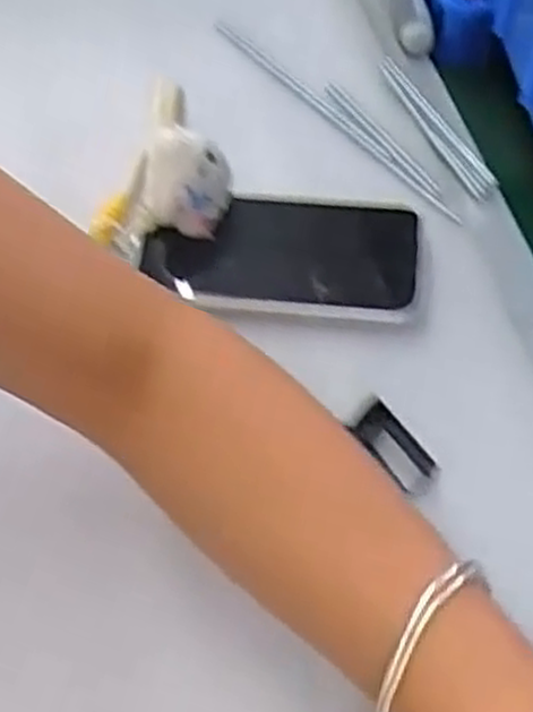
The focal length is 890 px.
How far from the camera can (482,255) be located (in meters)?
0.478

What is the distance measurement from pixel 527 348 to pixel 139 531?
0.210 m

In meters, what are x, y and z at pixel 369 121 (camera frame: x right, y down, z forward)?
(0.062, -0.141, 0.519)

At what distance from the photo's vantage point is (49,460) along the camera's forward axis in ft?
1.178

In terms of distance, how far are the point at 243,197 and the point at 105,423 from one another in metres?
0.187

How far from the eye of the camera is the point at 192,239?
459mm

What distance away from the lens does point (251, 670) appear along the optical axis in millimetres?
356

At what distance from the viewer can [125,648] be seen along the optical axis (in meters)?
0.362

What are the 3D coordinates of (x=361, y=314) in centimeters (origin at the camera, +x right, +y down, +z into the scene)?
(4.7, -2.1, 44.1)

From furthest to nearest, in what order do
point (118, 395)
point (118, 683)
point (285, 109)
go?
point (285, 109) > point (118, 683) > point (118, 395)

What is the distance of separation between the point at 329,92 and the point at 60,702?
36.3 cm

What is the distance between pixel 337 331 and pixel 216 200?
9.2cm

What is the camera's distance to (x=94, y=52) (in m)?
0.603

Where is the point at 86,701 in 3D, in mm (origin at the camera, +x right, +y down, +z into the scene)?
(-69, 131, 359)

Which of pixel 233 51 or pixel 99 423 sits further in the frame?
pixel 233 51

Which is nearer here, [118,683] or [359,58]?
[118,683]

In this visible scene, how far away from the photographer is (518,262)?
0.473 meters

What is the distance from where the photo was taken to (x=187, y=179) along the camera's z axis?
429 millimetres

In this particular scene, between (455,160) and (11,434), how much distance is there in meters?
0.289

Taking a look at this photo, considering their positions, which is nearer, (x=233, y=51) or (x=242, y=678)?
(x=242, y=678)

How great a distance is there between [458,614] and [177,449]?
109mm

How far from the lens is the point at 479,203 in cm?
48.8

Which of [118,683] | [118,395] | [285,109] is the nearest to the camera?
[118,395]
